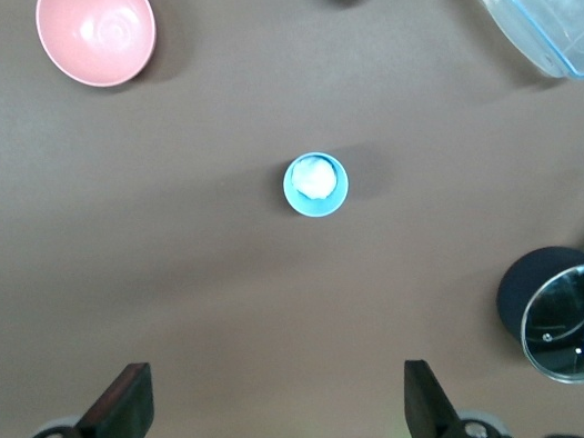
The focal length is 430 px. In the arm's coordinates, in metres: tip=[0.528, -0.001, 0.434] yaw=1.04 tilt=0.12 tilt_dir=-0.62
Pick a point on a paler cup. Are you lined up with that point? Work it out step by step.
Paler cup: at (315, 182)
Going straight down, the gripper lands at: (299, 183)
Offset right in the image ≈ 0.021 m
Offset up in the image ≈ 0.000 m
Image right, in the arm's axes = (cos(yaw), sin(yaw)) = (cos(1.04), sin(1.04)) = (0.506, 0.862)
Image up, in the arm's axes = (-sin(yaw), cos(yaw)) = (-0.862, 0.506)
Move = offset right × image right + offset up × image up = 0.021 × (0.506, 0.862) + 0.000 × (-0.862, 0.506) = (0.011, 0.018) m
New position = tip + move = (0.528, -0.001) + (0.011, 0.018) = (0.539, 0.017) m
Length of the move = √(0.011² + 0.018²) = 0.021 m
Lined up (within 0.02 m)? 0.021 ≥ 0.02, so no
